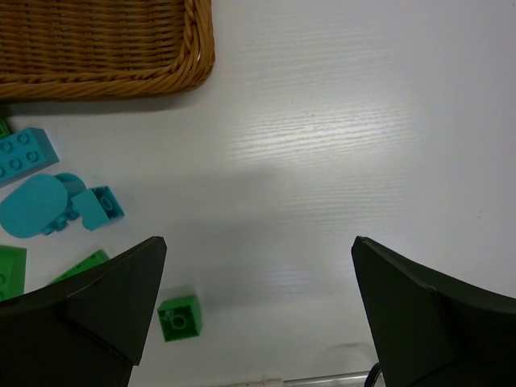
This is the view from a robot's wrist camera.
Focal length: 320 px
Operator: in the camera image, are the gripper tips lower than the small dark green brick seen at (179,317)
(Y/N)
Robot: N
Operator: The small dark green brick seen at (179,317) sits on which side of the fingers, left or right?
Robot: left
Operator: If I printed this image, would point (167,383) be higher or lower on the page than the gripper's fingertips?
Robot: lower
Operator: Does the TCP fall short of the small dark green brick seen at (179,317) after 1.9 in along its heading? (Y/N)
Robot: N
